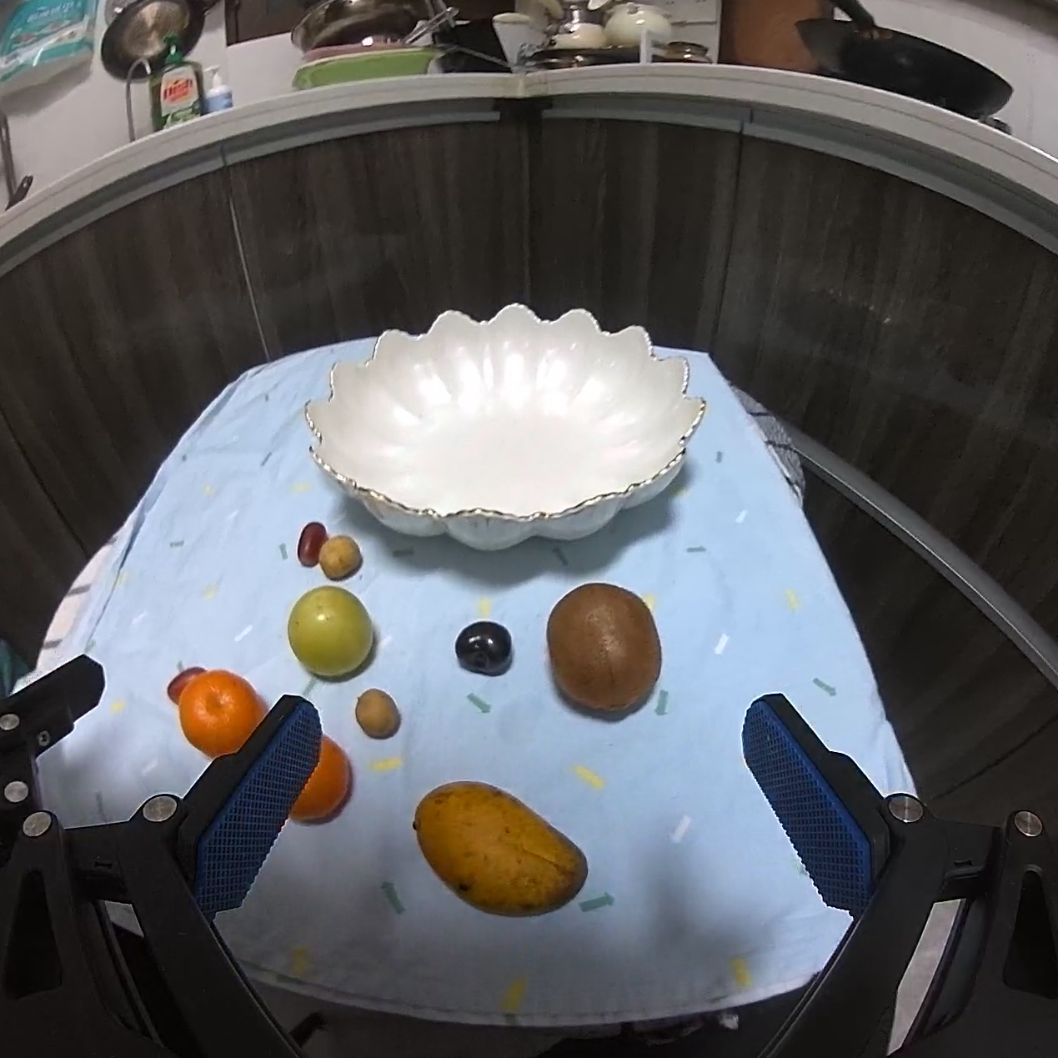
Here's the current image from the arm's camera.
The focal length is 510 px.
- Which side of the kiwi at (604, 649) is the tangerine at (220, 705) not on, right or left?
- right
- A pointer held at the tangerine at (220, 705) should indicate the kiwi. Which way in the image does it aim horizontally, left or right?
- right
